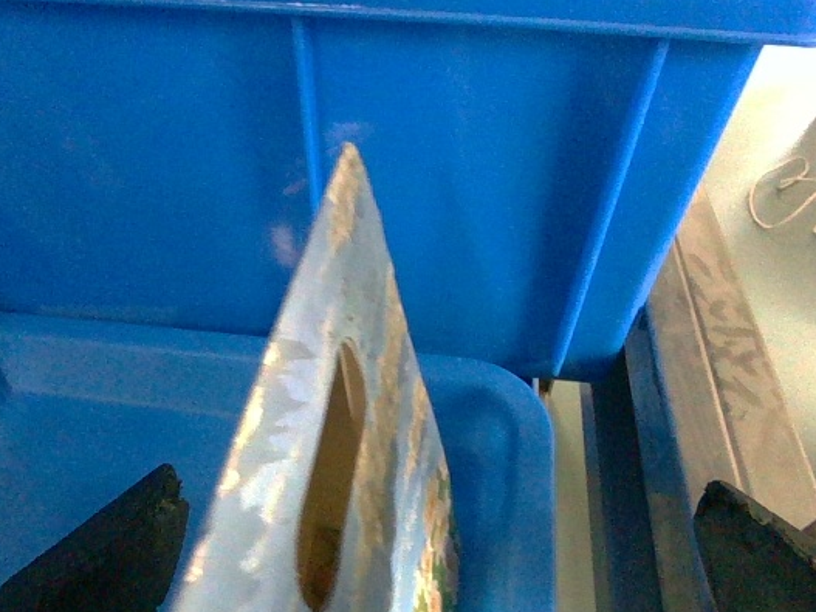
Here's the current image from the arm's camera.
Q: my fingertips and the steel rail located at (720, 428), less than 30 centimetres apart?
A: Yes
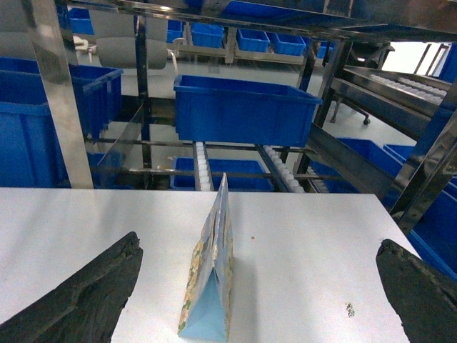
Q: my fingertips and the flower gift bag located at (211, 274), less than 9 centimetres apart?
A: No
